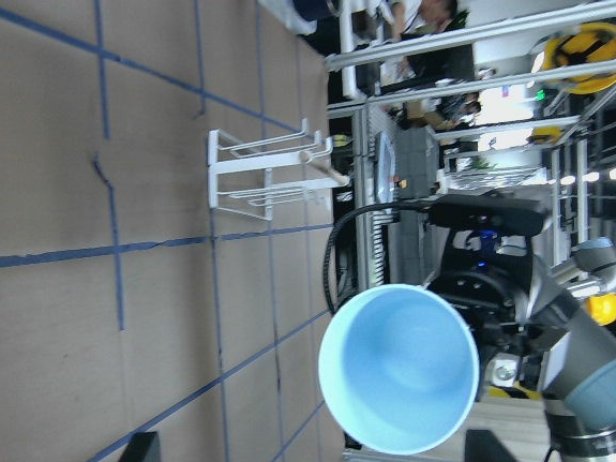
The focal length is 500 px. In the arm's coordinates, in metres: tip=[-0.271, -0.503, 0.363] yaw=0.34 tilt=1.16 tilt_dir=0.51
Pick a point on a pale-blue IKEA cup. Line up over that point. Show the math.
Pale-blue IKEA cup: pixel (397, 358)
Going straight down, the gripper lands: left of the image
Offset right in the image ≈ 0.159 m
Offset up in the image ≈ 0.002 m
Image right, in the arm's axes = (cos(yaw), sin(yaw)) = (cos(0.34), sin(0.34)) = (0.943, 0.333)
Image up, in the arm's axes = (-sin(yaw), cos(yaw)) = (-0.333, 0.943)
Move = offset right · image right + offset up · image up = 0.159 · (0.943, 0.333) + 0.002 · (-0.333, 0.943) = (0.149, 0.055) m
Goal = tip + move = (-0.271, -0.503) + (0.149, 0.055) = (-0.122, -0.448) m
Length of the move = √(0.149² + 0.055²) = 0.159 m
Lined up before moving (within 0.02 m)? 0.159 ≥ 0.02, so no
